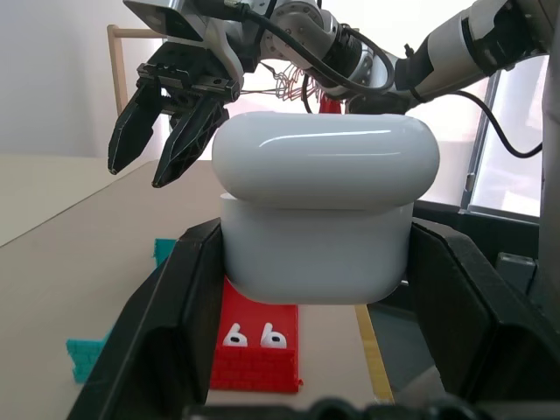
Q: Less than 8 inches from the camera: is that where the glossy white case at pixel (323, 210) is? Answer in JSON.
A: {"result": true}
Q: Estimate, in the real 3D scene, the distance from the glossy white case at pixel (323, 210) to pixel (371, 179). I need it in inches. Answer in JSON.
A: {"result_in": 0.6}
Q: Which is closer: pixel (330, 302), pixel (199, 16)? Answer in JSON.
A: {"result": "pixel (330, 302)"}
